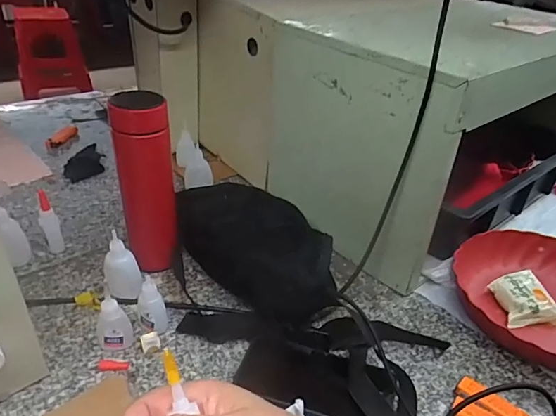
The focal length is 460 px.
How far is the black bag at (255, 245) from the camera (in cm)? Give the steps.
Edge pixels: (181, 191), (337, 303)
Actual size ≈ 24.8 cm
Size in the image = √((337 − 181)² + (303 − 191)²) = 192 px
Distance = focal length × actual size ÷ size in the image = 460 × 24.8 ÷ 192 = 59.4 cm
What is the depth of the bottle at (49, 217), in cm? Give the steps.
Edge pixels: (37, 191), (62, 252)
Actual size ≈ 8.6 cm
Size in the image = √((62 − 37)² + (252 − 191)²) = 66 px
Distance = focal length × actual size ÷ size in the image = 460 × 8.6 ÷ 66 = 59.9 cm
